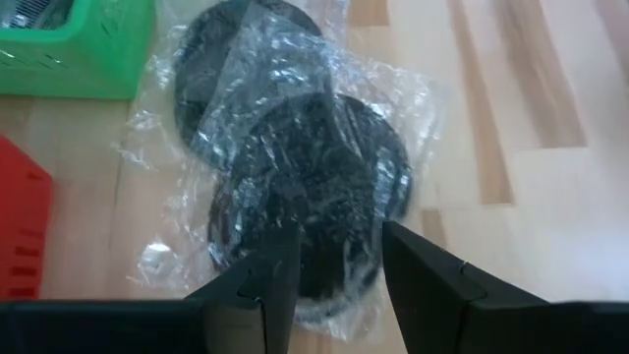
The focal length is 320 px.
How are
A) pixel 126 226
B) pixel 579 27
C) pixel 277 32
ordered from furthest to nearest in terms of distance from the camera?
1. pixel 579 27
2. pixel 277 32
3. pixel 126 226

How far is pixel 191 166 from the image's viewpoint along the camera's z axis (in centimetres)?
14.2

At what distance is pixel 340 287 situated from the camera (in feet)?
0.412

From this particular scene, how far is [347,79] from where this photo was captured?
159 millimetres

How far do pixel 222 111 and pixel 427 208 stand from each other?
10.1cm

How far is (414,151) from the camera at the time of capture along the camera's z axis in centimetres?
14.9

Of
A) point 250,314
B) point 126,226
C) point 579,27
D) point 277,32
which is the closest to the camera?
point 250,314

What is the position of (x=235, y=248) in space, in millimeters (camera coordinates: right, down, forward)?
(-32, 27, 126)

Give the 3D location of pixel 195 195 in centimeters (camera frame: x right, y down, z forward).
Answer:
(-5.3, 0.7, 13.9)

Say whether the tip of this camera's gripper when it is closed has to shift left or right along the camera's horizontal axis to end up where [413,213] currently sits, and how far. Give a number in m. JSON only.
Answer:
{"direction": "right", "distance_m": 0.032}

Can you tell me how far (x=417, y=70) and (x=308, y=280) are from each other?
4.58 inches

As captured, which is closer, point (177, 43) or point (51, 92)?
point (51, 92)

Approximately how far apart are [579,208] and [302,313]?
133 millimetres

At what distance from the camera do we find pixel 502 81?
16.2 centimetres

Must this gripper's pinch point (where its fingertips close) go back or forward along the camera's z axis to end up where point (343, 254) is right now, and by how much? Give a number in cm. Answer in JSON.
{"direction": "forward", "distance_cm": 1.8}

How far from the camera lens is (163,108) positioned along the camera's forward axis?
15.1 cm

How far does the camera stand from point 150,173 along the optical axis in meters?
0.141

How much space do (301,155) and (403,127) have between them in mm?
53

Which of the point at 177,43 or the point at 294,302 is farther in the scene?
the point at 177,43

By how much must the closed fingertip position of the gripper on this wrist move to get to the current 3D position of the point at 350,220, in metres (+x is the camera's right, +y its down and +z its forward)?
(0.004, -0.003, 0.021)

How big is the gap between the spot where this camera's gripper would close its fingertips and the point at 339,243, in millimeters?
20

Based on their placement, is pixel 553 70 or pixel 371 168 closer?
pixel 371 168

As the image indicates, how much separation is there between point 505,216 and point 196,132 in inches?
5.65

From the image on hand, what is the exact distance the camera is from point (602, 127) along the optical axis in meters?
0.156

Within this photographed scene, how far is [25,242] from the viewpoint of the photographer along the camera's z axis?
0.117 meters

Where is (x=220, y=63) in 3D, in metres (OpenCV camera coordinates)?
(-0.046, -0.056, 0.151)

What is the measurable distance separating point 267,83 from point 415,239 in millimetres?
98
